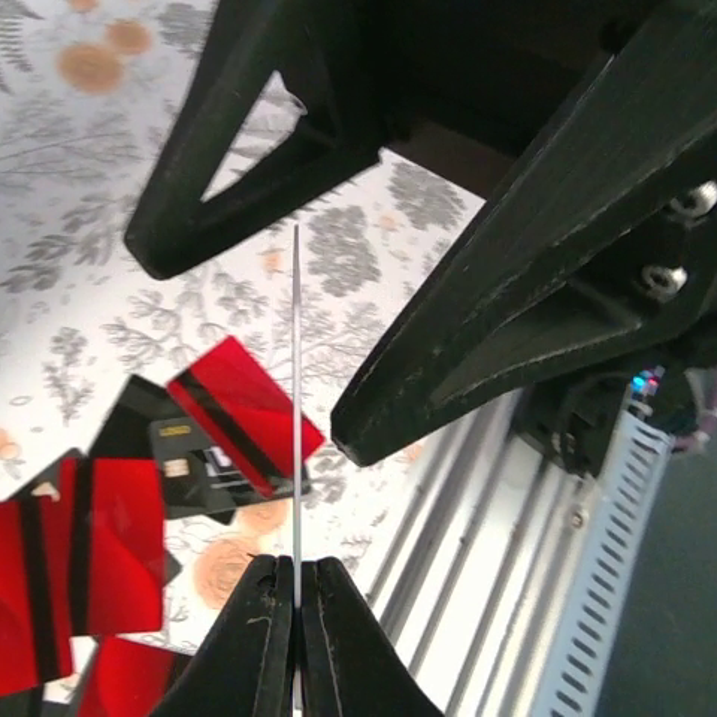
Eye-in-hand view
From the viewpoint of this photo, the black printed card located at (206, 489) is 35 centimeters away.
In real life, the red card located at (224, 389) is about 8 centimeters long.
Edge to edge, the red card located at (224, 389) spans 5 centimeters.
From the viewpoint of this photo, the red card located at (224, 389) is 37 centimeters away.
